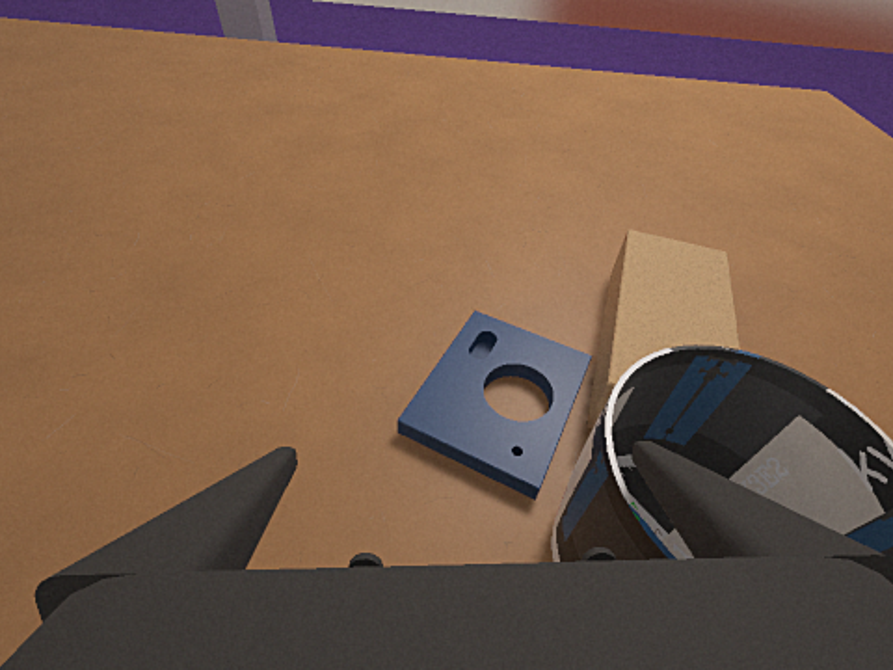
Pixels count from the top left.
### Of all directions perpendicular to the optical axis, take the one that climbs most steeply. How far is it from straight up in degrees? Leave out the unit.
47

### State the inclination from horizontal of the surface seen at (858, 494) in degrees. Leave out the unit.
90

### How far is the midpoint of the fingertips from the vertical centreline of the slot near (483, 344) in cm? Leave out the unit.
11

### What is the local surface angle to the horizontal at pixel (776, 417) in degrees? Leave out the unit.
90

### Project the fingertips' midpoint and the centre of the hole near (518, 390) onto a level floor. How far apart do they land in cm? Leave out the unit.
9

